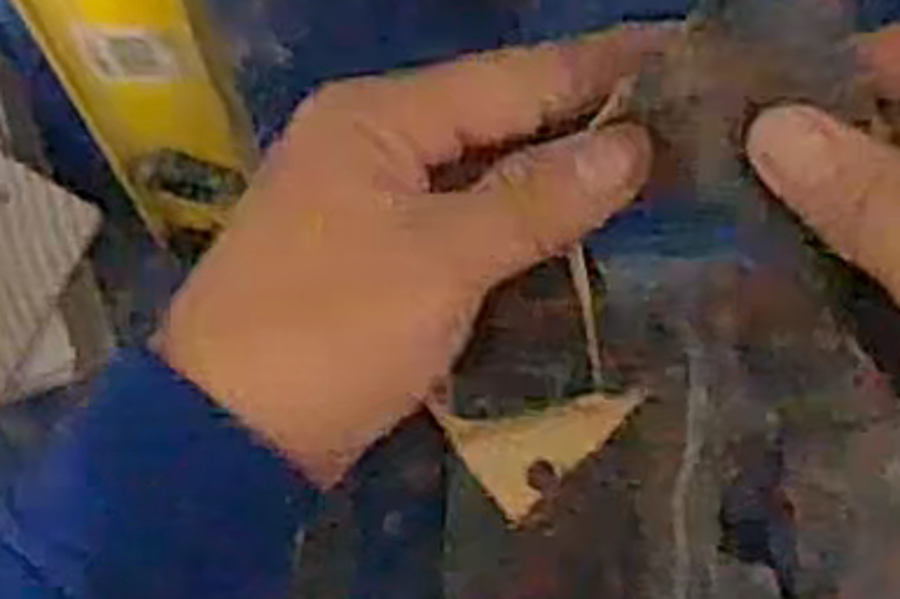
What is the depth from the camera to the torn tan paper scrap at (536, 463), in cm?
34.8
